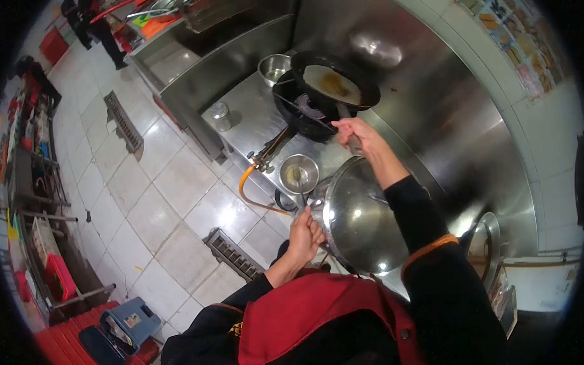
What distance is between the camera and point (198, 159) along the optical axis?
1.30 meters

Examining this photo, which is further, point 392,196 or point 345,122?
point 345,122

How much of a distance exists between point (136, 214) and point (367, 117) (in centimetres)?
165.4

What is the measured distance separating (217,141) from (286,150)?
511 mm

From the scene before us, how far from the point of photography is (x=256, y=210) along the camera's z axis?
129.3 centimetres

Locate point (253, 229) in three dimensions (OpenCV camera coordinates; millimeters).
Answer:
(-261, 317, 1282)

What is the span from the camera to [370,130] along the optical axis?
1.194 ft

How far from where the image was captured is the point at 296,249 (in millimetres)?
379

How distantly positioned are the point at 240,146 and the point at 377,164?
20.06 inches

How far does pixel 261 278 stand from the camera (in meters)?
0.36

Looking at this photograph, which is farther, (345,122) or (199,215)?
(199,215)

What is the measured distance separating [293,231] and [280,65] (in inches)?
26.58

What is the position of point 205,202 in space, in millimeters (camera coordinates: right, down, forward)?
(-597, 142, 1258)

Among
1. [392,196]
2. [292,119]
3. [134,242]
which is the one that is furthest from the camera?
[134,242]

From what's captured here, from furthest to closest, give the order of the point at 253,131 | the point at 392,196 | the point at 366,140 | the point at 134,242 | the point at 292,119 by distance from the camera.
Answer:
the point at 134,242, the point at 253,131, the point at 292,119, the point at 366,140, the point at 392,196

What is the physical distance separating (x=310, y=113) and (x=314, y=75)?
0.14m

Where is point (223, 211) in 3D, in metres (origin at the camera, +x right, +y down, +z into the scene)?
(-0.455, 0.197, 1.253)

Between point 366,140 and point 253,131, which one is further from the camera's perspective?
point 253,131

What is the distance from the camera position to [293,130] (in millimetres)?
667

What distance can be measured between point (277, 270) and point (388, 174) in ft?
0.92

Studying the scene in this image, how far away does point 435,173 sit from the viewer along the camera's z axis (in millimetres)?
809

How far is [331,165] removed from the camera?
70.5 cm

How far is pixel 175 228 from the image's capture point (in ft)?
3.92
